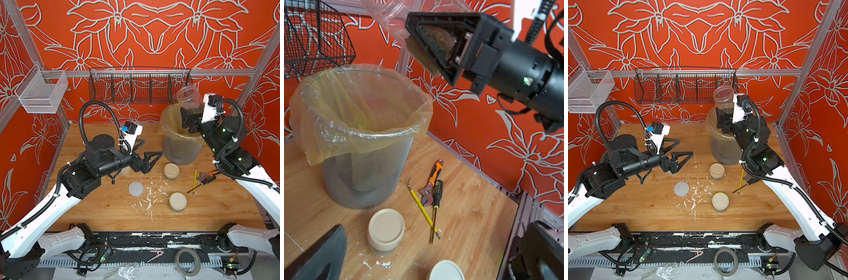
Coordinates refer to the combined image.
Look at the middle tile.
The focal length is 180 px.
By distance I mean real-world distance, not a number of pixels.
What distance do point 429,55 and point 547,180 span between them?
2.338ft

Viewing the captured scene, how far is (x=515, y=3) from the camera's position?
0.172 metres

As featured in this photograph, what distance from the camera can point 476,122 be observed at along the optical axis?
76.5 cm

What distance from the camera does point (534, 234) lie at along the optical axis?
3.37 inches

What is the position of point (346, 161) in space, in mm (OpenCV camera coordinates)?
(-162, 40, 391)

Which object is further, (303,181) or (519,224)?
(519,224)

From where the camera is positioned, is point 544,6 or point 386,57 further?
point 386,57

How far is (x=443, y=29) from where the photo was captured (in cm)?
19.1

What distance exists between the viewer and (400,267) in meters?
0.450

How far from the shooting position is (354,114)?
0.539 m

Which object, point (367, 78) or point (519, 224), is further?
point (519, 224)

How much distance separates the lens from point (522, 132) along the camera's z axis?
0.664m

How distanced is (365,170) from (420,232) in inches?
9.36

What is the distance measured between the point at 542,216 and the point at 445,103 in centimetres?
57.6

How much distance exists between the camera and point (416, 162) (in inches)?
27.65

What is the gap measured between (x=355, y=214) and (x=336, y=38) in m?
0.490

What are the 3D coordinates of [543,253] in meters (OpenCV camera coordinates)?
(0.052, 0.046, 0.078)
